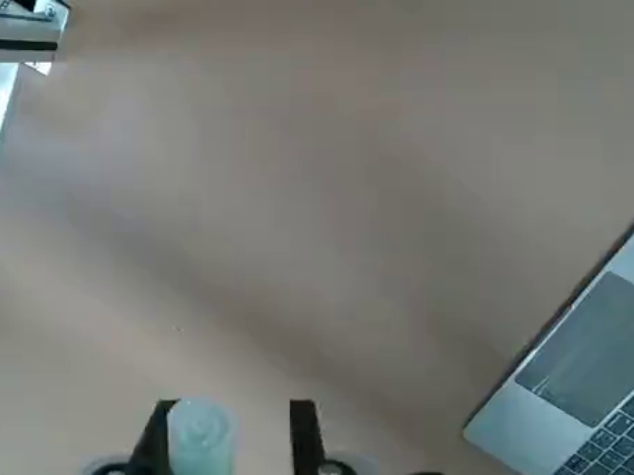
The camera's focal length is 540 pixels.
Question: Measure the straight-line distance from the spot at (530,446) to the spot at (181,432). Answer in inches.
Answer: Approx. 20.5 in

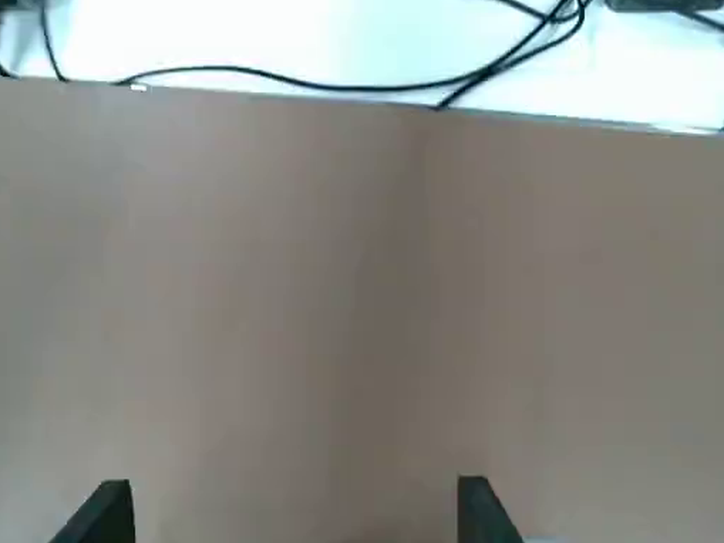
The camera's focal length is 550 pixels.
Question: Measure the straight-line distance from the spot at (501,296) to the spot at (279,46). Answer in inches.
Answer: Approx. 9.9 in

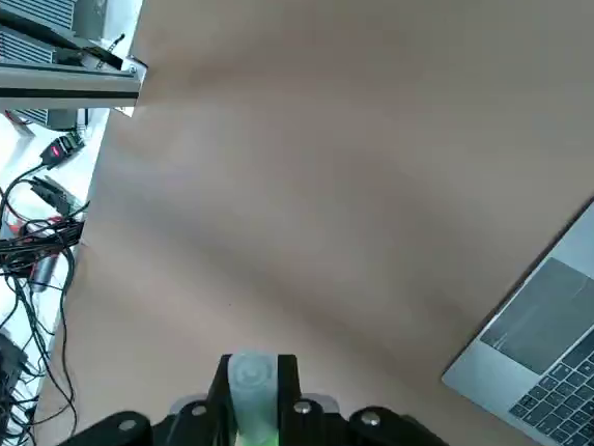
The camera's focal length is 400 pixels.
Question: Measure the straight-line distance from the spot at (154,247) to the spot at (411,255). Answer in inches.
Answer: Approx. 15.8 in

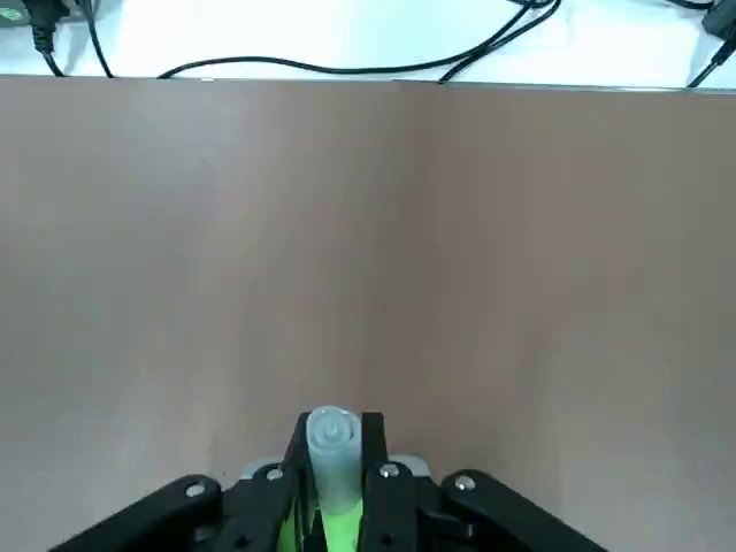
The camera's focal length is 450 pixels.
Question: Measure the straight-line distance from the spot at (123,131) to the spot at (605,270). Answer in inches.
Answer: Approx. 15.6 in

